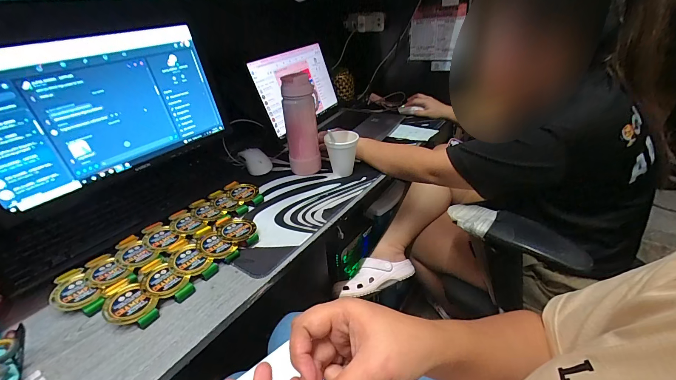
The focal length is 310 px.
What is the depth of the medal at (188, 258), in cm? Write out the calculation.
Opposite edges: (177, 250), (202, 272)
Real size ≈ 5.3 cm
Size in pixels = √((202 − 177)² + (272 − 250)²) = 33 px
Depth = focal length × real size / size in pixels = 310 × 5.3 / 33 = 49.8 cm
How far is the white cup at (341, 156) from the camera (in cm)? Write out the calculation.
Opposite edges: (341, 130), (341, 177)
Real size ≈ 11.0 cm
Size in pixels = 177 − 130 = 47 px
Depth = focal length × real size / size in pixels = 310 × 11.0 / 47 = 72.6 cm
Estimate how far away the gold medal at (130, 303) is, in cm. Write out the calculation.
Opposite edges: (101, 312), (158, 312)
Real size ≈ 7.8 cm
Size in pixels = 158 − 101 = 57 px
Depth = focal length × real size / size in pixels = 310 × 7.8 / 57 = 42.4 cm
